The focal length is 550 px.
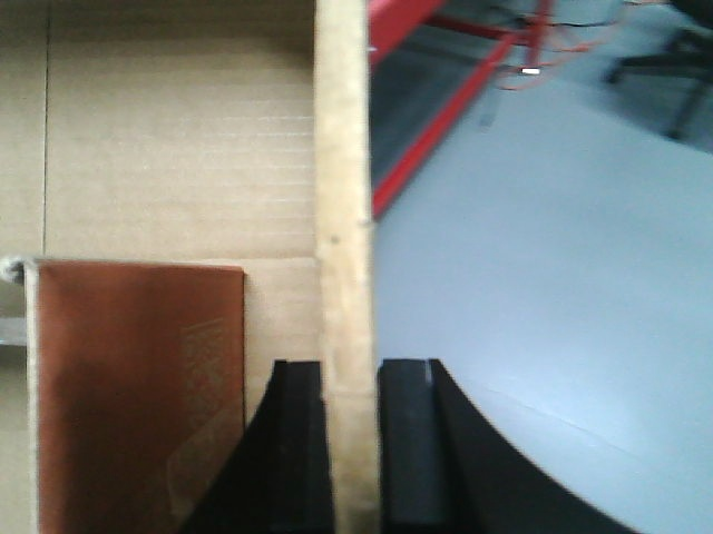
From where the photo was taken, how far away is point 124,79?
0.270 meters

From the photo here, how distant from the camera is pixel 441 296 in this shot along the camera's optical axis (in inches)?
43.91

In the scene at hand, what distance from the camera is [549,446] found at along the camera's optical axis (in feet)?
3.674

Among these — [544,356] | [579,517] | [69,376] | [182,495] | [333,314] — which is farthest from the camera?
[544,356]

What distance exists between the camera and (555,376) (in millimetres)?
1125

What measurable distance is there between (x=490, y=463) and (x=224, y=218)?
210 mm

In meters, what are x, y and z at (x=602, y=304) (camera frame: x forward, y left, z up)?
(1.209, -0.538, -0.121)

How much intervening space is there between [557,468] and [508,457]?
3.808 ft

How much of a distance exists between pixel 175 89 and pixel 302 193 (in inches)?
3.14

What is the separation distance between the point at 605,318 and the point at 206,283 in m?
1.159

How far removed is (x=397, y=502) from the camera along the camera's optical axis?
7.7cm

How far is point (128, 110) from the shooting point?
0.885ft

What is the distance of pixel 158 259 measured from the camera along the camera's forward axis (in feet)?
0.866

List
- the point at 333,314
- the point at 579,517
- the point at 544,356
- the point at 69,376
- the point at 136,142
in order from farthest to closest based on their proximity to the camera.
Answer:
the point at 544,356 > the point at 136,142 > the point at 69,376 > the point at 333,314 > the point at 579,517

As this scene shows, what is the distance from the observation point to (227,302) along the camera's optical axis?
23.7 cm

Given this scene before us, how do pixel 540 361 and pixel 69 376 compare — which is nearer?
pixel 69 376

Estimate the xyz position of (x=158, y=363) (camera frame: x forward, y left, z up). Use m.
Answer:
(0.176, 0.063, -0.037)

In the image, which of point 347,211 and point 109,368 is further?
point 109,368

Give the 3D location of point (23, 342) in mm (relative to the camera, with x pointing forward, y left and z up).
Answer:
(227, 136, -38)

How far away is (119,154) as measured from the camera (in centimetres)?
26.9

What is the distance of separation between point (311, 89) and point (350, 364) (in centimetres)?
19.8

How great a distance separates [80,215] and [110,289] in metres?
0.137

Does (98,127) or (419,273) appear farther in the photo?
(419,273)
